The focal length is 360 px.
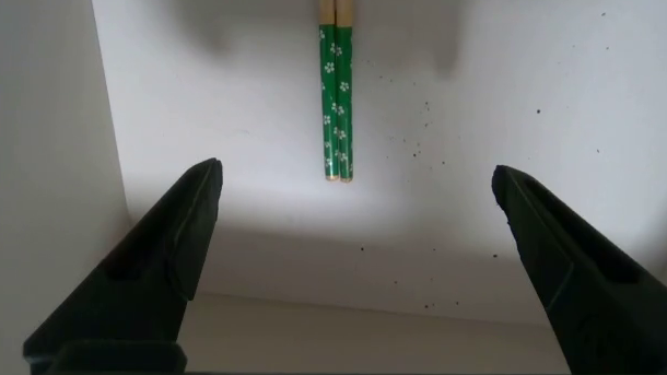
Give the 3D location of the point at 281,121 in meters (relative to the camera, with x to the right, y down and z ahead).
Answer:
(-0.026, -0.033, 0.179)

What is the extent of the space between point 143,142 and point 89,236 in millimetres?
53

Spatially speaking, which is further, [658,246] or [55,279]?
[658,246]

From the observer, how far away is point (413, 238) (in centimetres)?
21.0

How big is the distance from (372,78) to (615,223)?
16.6cm

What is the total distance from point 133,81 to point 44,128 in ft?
0.151

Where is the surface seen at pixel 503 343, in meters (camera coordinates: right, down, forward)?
(0.110, 0.101, 0.228)

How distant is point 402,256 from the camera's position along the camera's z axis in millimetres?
216

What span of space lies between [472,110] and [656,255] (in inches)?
6.07

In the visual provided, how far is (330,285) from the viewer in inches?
8.98

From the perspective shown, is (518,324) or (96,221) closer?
(96,221)

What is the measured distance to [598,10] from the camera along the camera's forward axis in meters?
0.152

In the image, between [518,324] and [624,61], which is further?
[518,324]

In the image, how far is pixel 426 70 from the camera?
166mm

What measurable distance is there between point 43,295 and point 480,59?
0.708 ft

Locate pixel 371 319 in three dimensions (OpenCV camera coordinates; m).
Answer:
(0.025, 0.087, 0.232)

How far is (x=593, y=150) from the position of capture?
0.603ft

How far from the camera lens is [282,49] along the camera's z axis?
6.38 inches

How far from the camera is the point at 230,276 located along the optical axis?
0.226m

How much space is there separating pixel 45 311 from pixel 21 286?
0.020m

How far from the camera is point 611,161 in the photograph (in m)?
0.187
